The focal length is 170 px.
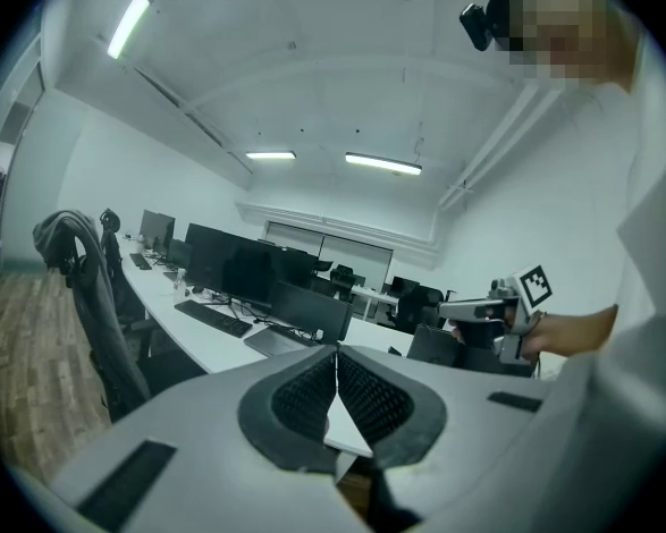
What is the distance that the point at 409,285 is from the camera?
3.447m

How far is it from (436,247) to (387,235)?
1.099 metres

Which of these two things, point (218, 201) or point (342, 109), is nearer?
point (342, 109)

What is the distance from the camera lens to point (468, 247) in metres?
2.269

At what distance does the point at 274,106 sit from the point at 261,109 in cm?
30.7

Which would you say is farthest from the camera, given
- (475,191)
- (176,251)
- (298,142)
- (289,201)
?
(289,201)

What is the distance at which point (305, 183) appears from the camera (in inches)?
159.85

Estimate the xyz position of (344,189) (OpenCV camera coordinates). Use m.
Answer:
(0.267, -1.794, 3.777)

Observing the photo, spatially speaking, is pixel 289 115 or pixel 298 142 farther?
pixel 298 142

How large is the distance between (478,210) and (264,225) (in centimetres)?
484.9

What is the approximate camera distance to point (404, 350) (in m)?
1.057

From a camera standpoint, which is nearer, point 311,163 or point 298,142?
point 298,142

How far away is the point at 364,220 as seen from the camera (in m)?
3.647

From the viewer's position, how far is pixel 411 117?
1807mm

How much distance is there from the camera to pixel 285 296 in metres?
1.055

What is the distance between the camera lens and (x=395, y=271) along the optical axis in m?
3.742

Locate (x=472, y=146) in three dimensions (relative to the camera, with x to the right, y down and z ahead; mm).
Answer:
(2089, -1761, 1787)

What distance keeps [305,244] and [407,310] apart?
3279mm

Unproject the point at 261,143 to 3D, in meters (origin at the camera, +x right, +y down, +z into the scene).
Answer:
(-1.691, -2.888, 3.305)

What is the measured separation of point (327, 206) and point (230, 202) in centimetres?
273.4

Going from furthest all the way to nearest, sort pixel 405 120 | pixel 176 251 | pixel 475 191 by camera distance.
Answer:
1. pixel 475 191
2. pixel 405 120
3. pixel 176 251

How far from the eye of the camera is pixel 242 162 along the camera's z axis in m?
4.117

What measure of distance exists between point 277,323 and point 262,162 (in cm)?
468.8
